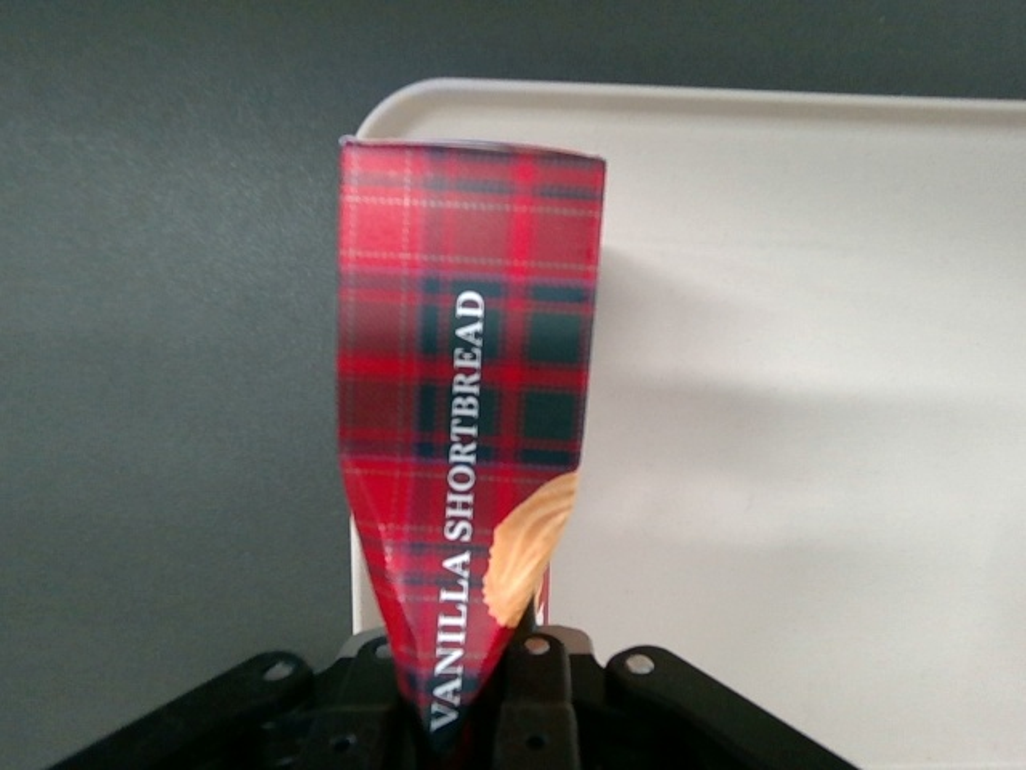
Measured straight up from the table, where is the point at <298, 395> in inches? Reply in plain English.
Relative to the table, the height of the point at <298, 395> is 0.0 inches.
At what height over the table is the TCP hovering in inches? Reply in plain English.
The tool tip's height over the table is 2.8 inches.
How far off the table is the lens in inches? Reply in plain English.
The lens's height over the table is 8.9 inches.
